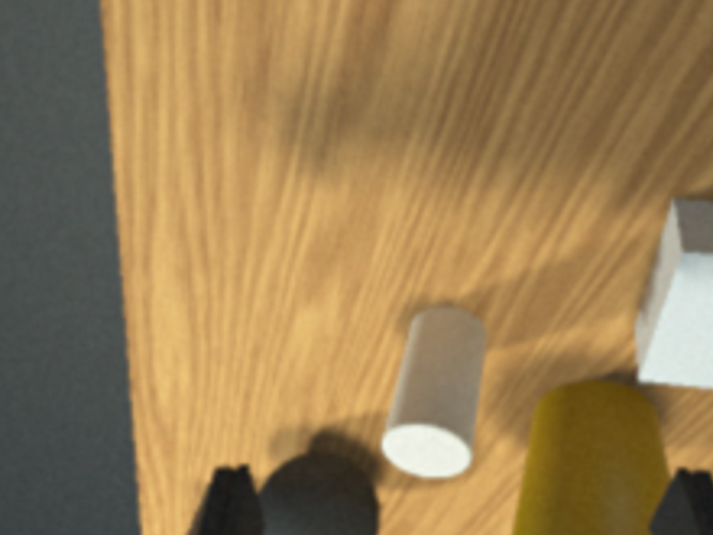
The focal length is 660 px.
### Is the cylinder at [435, 393] nearer the camera than the spot at pixel [487, 47], or is it the reverse? Answer in a sentence.
In the comparison between the cylinder at [435, 393] and the spot at pixel [487, 47], the closer to the camera is the spot at pixel [487, 47].

### please estimate depth for the ball at [319, 517]
Measure in inches. Answer in a sentence.
From the viewpoint of this photo, the ball at [319, 517] is 10.2 in away.

### the depth at the spot at pixel [283, 43]? Measure in inches. Answer in a sentence.
Along the camera's viewing axis, the spot at pixel [283, 43] is 7.0 in out.

### distance camera the spot at pixel [507, 251]
Measure in inches. Answer in a sentence.
The camera is separated from the spot at pixel [507, 251] by 8.0 in.

### Determine whether the spot at pixel [468, 118] is positioned farther from the camera than the spot at pixel [413, 351]. (Y/N)
N

### the spot at pixel [526, 319] further than 10 in from cam
(Y/N)
N

